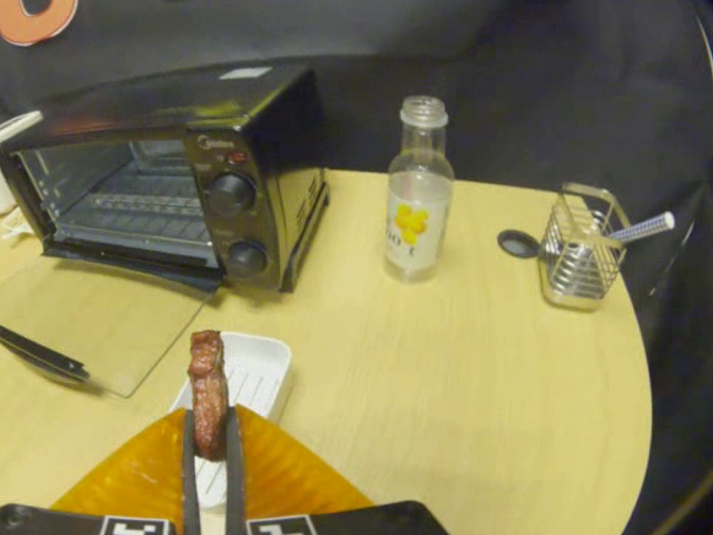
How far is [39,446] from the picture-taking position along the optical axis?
0.228m

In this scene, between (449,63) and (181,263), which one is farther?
(449,63)

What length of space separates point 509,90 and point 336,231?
0.407 metres

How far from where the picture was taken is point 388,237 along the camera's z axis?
1.341 ft

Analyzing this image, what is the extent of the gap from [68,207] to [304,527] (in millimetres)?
553

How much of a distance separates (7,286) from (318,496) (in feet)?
1.813

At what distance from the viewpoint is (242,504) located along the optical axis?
76mm

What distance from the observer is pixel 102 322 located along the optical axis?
35.4cm

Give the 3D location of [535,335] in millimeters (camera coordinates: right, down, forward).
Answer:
(189, 75, 365)

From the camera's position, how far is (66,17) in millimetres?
478

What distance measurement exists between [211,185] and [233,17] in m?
0.455

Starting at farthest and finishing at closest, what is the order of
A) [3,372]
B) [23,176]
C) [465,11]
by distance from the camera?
[465,11] → [23,176] → [3,372]

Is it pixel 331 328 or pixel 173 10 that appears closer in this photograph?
pixel 331 328

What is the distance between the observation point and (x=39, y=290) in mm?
384

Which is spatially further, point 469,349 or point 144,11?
point 144,11

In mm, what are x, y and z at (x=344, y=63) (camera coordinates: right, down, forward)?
(10, -368, 566)

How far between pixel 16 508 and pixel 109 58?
2.739 feet

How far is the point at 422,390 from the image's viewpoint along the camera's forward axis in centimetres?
31.8

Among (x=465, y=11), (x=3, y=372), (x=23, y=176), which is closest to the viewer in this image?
(x=3, y=372)

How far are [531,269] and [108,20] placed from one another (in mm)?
836

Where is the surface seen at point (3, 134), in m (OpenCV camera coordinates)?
(-0.642, -0.302, 0.482)

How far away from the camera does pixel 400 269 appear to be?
16.30 inches

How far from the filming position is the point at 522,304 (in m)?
0.397
